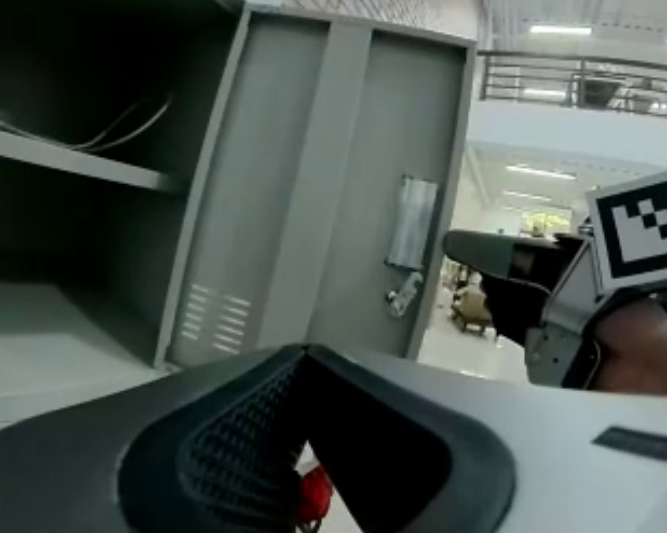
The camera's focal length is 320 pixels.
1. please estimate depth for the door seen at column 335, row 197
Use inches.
11.4 in.
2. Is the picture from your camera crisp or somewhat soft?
Somewhat soft and grainy
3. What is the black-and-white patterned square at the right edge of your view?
A fiducial marker
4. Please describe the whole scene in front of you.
A grey metal cabinet stands open, with its dark, shelved interior on the left and its door in the middle. Your gripper fills the bottom of the view with a bit of something red showing between its dark fingers, and another device with a black-and-white marker is on the right. Behind it is a bright white indoor space with ceiling lights and a railed upper level.
